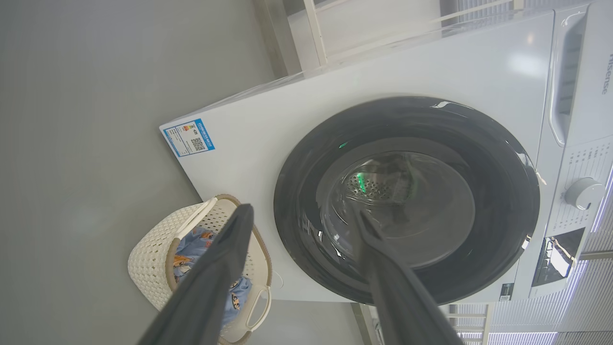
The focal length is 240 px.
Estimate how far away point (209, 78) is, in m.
0.669
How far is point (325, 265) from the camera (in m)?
0.522
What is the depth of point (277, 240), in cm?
56.4
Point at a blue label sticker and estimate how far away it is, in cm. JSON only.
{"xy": [188, 137], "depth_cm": 46.6}
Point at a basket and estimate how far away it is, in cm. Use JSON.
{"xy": [152, 255], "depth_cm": 36.9}
